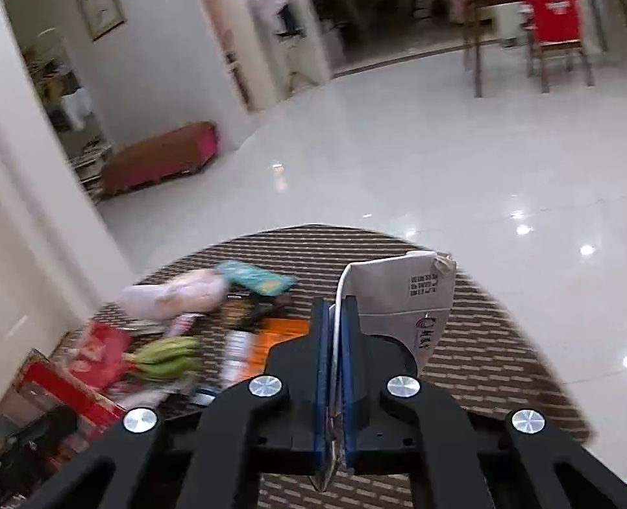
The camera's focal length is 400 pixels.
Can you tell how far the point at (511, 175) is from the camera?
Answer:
177.2 centimetres
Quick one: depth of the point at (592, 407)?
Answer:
81.8 centimetres
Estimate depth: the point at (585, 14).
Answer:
269.3 centimetres
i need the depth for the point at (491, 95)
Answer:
265.0 centimetres
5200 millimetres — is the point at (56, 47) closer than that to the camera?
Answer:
Yes
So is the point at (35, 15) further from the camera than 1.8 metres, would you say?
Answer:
Yes
